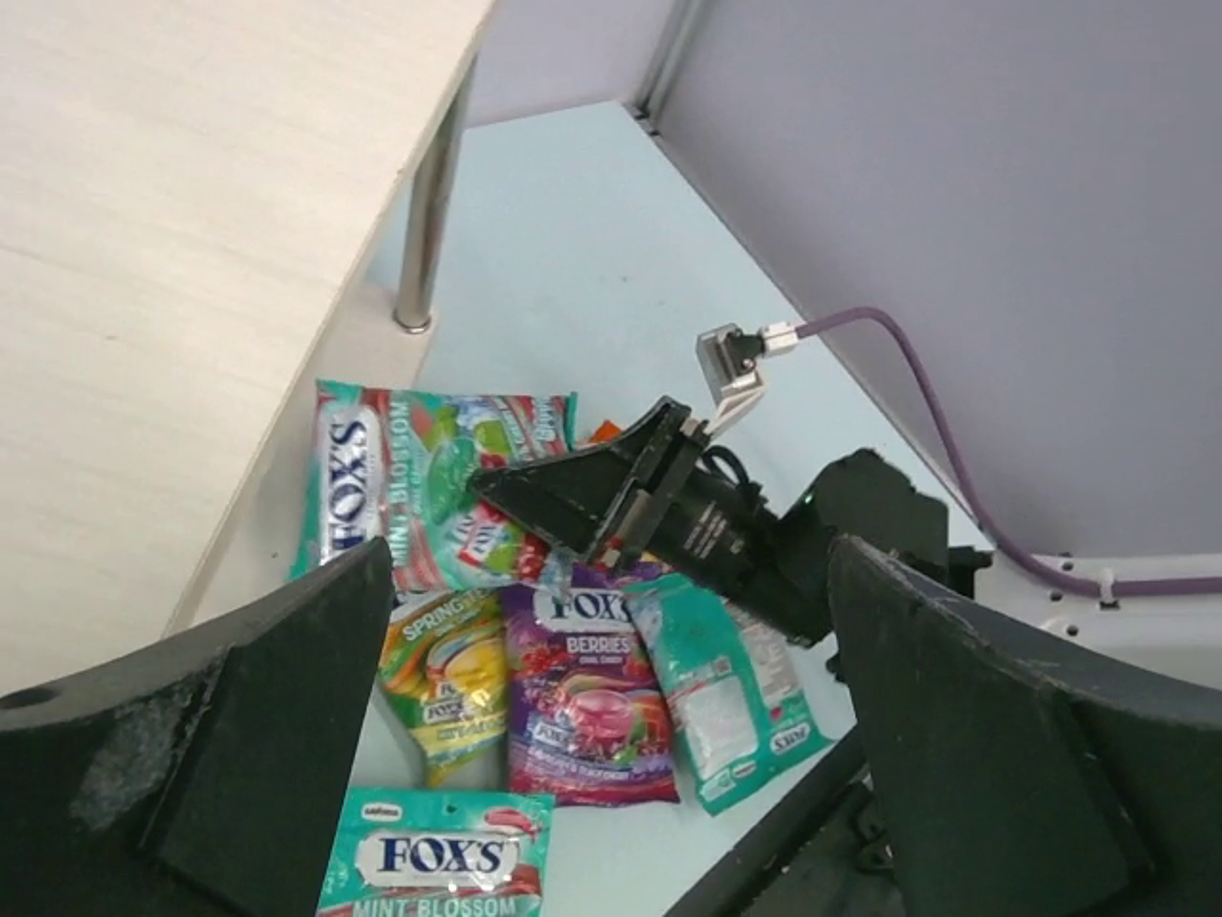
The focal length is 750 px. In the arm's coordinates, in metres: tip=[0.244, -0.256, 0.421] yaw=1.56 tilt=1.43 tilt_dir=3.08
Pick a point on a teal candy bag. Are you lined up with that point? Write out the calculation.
Teal candy bag: at (739, 711)
Going straight down, the gripper lands at: (420, 795)
Offset right in the picture ~ 0.224 m
Offset up in the picture ~ 0.064 m
Picture right, in the arm's axes = (cos(yaw), sin(yaw)) = (cos(1.56), sin(1.56)) = (0.011, 1.000)
Picture up, in the arm's axes = (-sin(yaw), cos(yaw)) = (-1.000, 0.011)
Move = offset right * picture right + offset up * picture up = 0.224 * (0.011, 1.000) + 0.064 * (-1.000, 0.011) = (-0.062, 0.225) m
Goal = tip + move = (0.244, -0.256) + (-0.062, 0.225) = (0.182, -0.031) m
Length of the move = sqrt((-0.062)**2 + 0.225**2) = 0.233 m
Lined up (within 0.02 m)? 0.233 >= 0.02, so no
